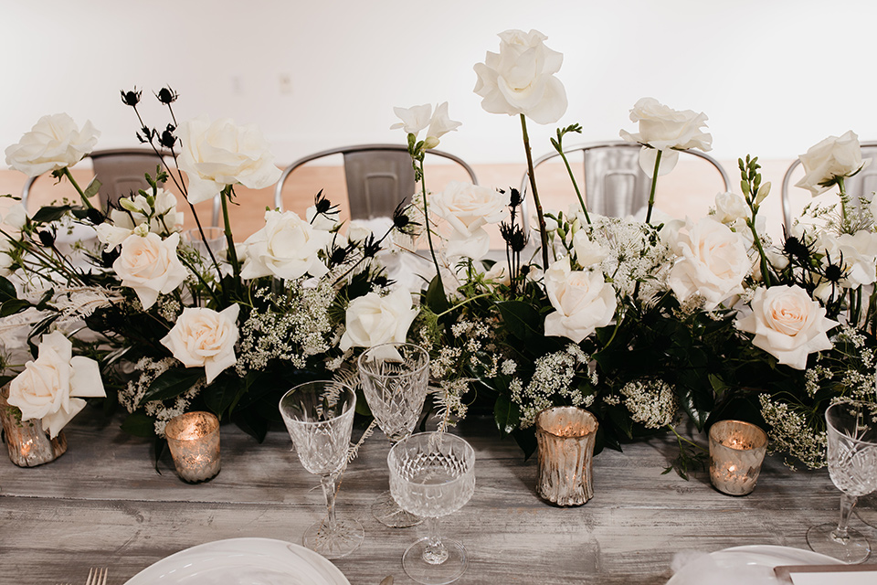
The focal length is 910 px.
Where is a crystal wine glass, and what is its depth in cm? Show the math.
Pixel: (395, 406)
Opposite edges: (393, 526), (395, 344)
Size in pixels = √((395 - 393)² + (526 - 344)²) = 182 px
Real size ≈ 17.5 cm
Depth = focal length × real size / size in pixels = 910 × 17.5 / 182 = 87.5 cm
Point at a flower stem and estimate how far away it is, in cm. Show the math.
Pixel: (535, 193)
Opposite edges: (523, 114), (546, 268)
Size in pixels = √((546 - 523)² + (268 - 114)²) = 156 px
Real size ≈ 15.5 cm
Depth = focal length × real size / size in pixels = 910 × 15.5 / 156 = 90.4 cm
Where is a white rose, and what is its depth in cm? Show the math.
Pixel: (55, 384)
Opposite edges: (26, 420), (78, 356)
Size in pixels = √((78 - 26)² + (420 - 356)²) = 82 px
Real size ≈ 8.0 cm
Depth = focal length × real size / size in pixels = 910 × 8.0 / 82 = 88.8 cm
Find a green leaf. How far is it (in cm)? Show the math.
Pixel: (173, 384)
Opposite edges: (140, 400), (203, 368)
Size in pixels = √((203 - 140)² + (400 - 368)²) = 71 px
Real size ≈ 7.3 cm
Depth = focal length × real size / size in pixels = 910 × 7.3 / 71 = 93.6 cm
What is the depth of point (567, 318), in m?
0.82
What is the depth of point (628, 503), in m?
0.88
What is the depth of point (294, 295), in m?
0.94
